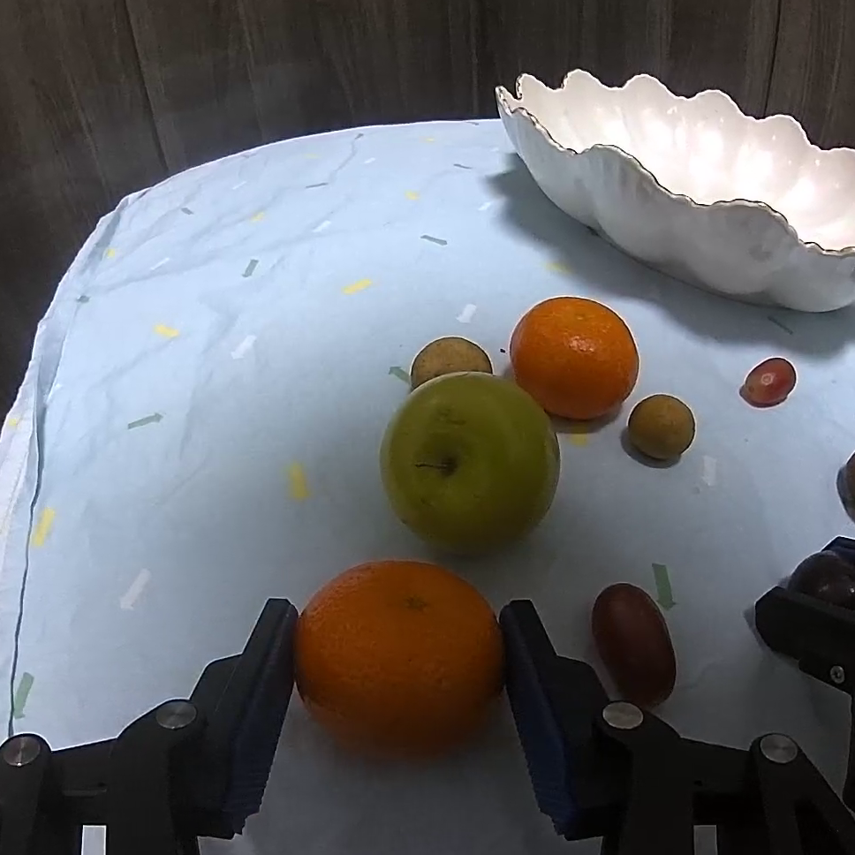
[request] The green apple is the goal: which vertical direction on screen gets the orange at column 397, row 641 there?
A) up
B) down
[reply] A
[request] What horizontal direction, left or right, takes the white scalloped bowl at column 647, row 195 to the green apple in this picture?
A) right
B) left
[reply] B
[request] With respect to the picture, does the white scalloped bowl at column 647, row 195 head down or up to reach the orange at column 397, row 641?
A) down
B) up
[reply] A
